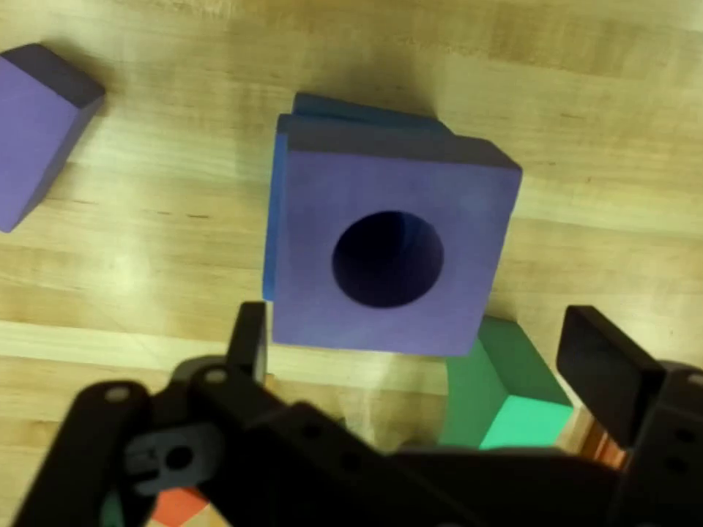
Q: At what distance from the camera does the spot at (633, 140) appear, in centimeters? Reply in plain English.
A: In this image, the depth of the spot at (633, 140) is roughly 28.8 cm.
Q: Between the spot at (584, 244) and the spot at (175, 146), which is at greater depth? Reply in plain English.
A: From the camera's viewpoint, the farther of the spot at (584, 244) and the spot at (175, 146) is the spot at (584, 244).
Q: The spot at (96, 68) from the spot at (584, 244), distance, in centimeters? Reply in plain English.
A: Measured point to point, the spot at (96, 68) and the spot at (584, 244) are 27.4 cm apart.
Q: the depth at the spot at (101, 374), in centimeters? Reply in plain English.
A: Looking through the camera, the spot at (101, 374) is about 33.1 cm away.
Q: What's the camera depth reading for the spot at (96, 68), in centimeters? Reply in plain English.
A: The spot at (96, 68) lies at roughly 24.6 cm from the camera.
